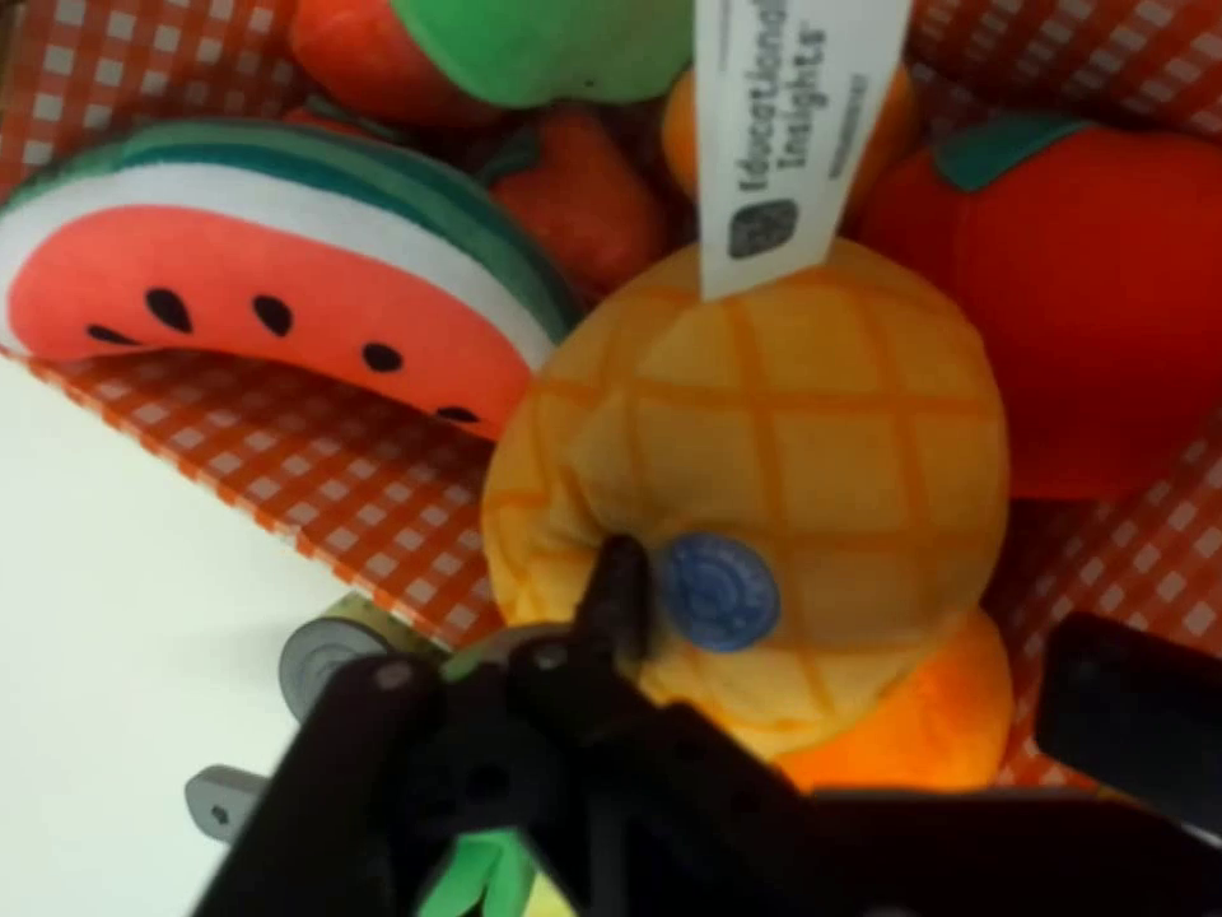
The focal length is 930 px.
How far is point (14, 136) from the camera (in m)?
0.194
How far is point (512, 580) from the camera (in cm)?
16.9
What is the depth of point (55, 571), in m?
0.369
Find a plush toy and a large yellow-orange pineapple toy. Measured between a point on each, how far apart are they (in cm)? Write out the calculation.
Plush toy: at (264, 240), depth: about 17.8 cm
Large yellow-orange pineapple toy: at (756, 428), depth: about 14.9 cm
Difference across the image: about 9.8 cm
Depth difference = 17.8 - 14.9 = 2.9 cm
Straight-line distance = sqrt(difference across the image^2 + depth difference^2) = sqrt(9.8^2 + 2.9^2) = 10.2 cm
